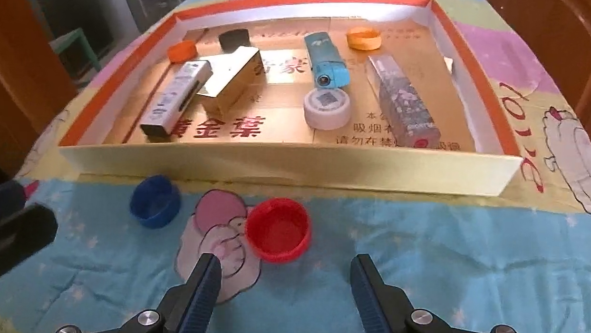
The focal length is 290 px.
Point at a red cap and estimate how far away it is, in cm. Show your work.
Position in the image: (278, 223)
Edge pixels: (278, 197), (278, 263)
Size in pixels = 263 − 197 = 66 px
Actual size ≈ 3.1 cm
Distance = focal length × actual size ÷ size in pixels = 290 × 3.1 ÷ 66 = 13.6 cm
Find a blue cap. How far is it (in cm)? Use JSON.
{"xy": [154, 201], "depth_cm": 15.9}
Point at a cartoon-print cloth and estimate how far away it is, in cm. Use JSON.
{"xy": [436, 287], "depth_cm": 11.4}
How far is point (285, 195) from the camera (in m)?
0.154
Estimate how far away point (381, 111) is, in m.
0.182
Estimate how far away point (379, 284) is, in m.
0.093
